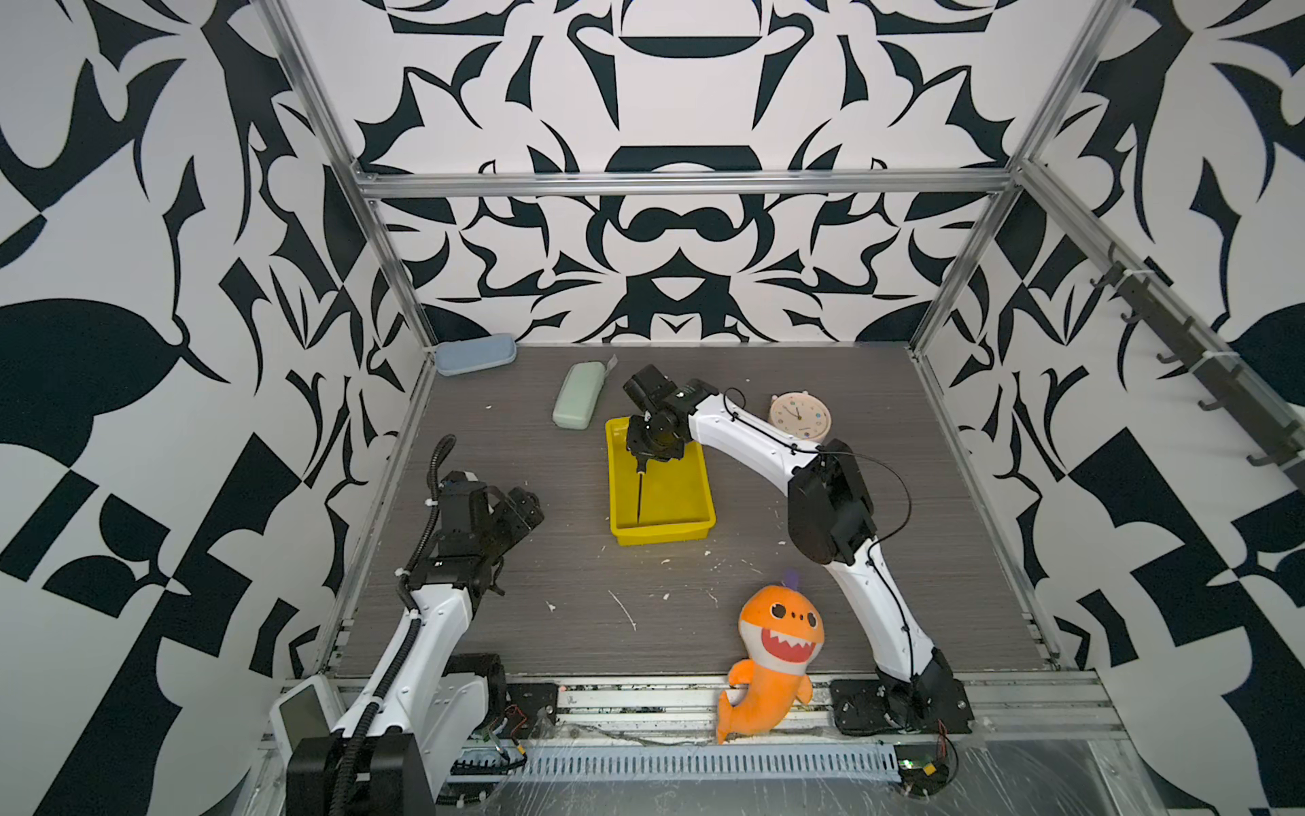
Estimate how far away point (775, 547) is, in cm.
92.0
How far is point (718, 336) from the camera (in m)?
1.270
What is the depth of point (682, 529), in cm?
87.6
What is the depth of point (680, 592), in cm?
87.1
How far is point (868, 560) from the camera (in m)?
0.623
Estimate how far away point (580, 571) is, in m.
0.891
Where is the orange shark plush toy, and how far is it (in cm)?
(779, 623), 75.1 cm
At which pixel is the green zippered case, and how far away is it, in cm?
(577, 401), 108.5 cm
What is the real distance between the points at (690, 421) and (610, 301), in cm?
56.4
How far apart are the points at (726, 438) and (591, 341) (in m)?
0.677
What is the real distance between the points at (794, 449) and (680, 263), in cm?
61.1
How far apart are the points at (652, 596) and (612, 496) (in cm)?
18.1
